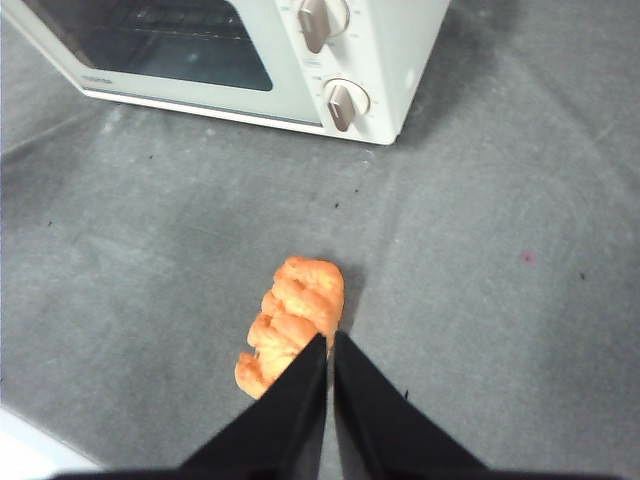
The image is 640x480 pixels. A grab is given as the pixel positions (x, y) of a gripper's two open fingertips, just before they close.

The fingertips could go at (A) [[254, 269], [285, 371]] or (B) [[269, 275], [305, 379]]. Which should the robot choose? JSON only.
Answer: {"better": "B", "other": "finger_hits_object"}

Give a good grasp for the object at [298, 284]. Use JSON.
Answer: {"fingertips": [[252, 318], [349, 344]]}

